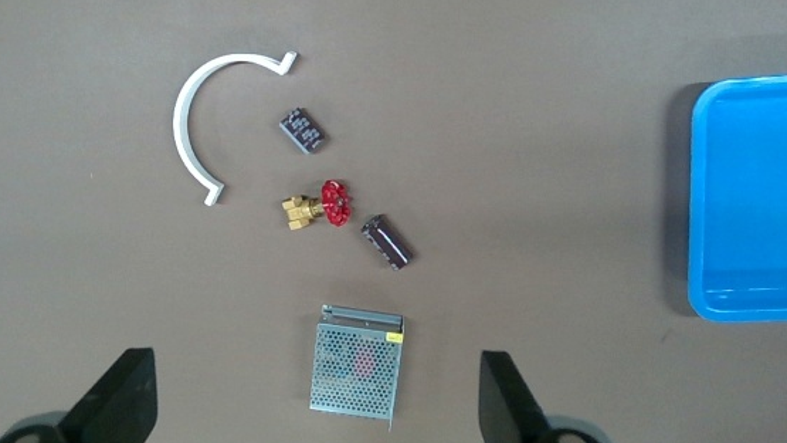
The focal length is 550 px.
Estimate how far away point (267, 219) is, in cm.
65.5
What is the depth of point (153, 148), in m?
0.653
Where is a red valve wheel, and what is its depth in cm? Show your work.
Location: (336, 202)
Edge pixels: (329, 180), (343, 223)
Span in pixels = √((343 − 329)² + (223 − 180)²) = 45 px
True span ≈ 5.0 cm
Depth = focal length × true span ÷ span in pixels = 550 × 5.0 ÷ 45 = 61.1 cm
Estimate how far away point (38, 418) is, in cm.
72.1
